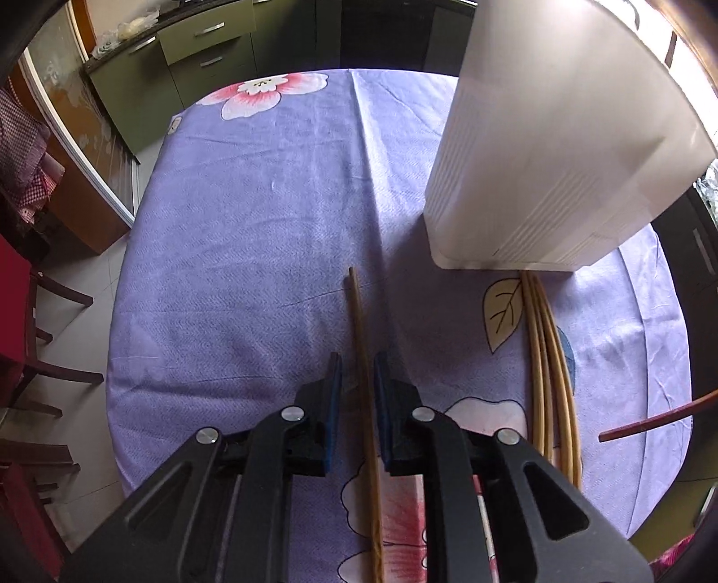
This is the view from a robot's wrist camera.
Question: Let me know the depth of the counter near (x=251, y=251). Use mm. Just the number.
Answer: 159

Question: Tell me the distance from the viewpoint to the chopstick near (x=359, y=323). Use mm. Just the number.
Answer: 145

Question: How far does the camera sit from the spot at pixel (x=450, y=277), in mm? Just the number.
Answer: 157

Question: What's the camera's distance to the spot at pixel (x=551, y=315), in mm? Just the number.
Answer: 148

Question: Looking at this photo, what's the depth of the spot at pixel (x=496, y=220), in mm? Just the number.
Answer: 107

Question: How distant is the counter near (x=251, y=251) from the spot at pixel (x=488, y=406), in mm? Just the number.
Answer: 165

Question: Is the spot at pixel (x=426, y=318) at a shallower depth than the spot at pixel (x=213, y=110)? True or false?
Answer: true

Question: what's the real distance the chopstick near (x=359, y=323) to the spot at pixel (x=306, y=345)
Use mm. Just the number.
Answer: 30

